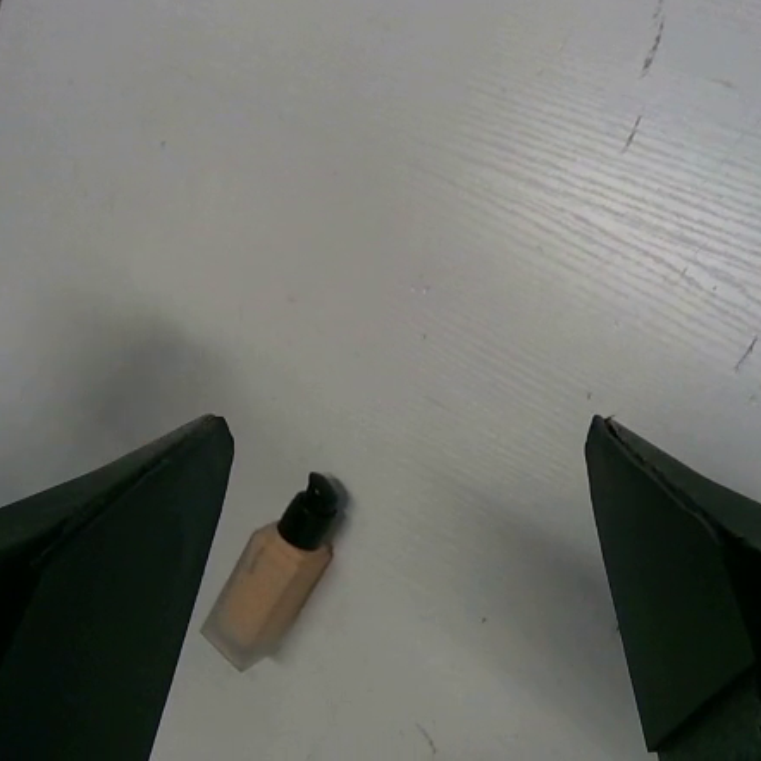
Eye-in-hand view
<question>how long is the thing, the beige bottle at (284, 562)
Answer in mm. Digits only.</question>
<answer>100</answer>
